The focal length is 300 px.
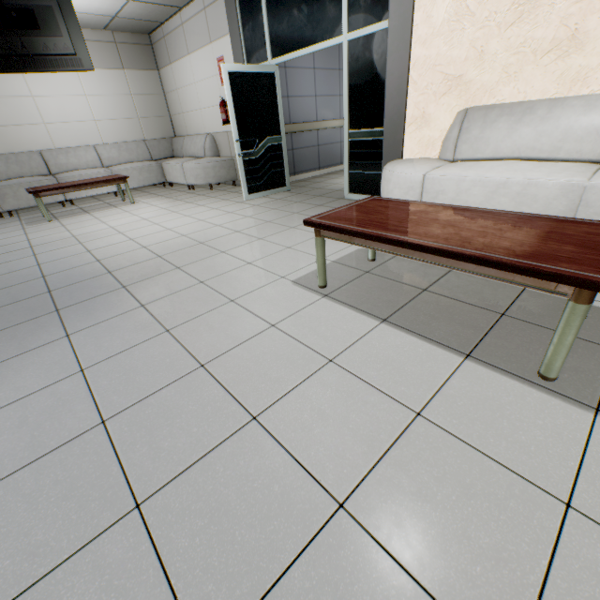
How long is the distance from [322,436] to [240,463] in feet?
1.11

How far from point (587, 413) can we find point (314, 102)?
734 centimetres

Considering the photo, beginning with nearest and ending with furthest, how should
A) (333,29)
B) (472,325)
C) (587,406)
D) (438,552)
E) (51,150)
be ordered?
(438,552), (587,406), (472,325), (333,29), (51,150)

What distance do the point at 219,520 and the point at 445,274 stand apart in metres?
2.16

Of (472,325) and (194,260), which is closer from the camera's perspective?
(472,325)

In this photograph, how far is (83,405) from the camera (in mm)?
1481

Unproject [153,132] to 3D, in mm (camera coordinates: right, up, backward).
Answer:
(-3903, 4452, -7980)

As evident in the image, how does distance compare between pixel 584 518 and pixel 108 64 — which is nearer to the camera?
pixel 584 518

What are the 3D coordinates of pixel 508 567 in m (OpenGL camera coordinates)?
(0.58, -0.74, -0.83)

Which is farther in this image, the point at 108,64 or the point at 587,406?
the point at 108,64

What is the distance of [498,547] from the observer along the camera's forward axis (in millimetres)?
866

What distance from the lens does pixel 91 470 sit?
118 centimetres

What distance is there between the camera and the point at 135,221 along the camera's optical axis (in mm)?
4781

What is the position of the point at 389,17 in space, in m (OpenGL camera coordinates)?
(1.00, 3.17, -3.37)

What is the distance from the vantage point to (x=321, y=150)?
23.7ft

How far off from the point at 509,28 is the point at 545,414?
11.2ft

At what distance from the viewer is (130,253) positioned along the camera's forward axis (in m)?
3.44

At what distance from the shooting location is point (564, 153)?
101 inches

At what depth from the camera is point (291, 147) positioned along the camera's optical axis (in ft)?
21.7

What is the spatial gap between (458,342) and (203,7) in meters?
7.37

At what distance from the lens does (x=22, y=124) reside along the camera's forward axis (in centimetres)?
634

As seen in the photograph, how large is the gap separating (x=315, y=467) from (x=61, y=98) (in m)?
9.16

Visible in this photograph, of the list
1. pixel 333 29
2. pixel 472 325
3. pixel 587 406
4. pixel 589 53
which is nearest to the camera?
pixel 587 406
